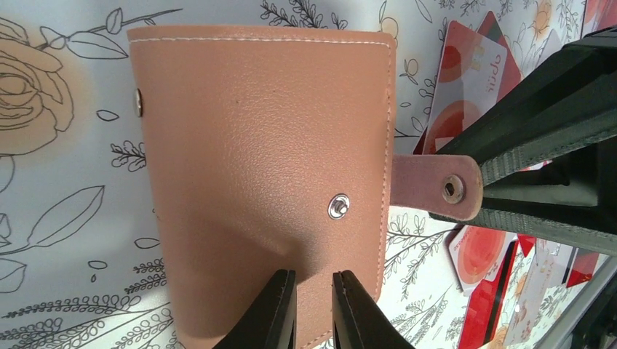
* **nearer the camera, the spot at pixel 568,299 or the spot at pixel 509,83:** spot at pixel 509,83
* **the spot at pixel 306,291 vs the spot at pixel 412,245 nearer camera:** spot at pixel 306,291
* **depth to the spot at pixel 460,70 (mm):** 152
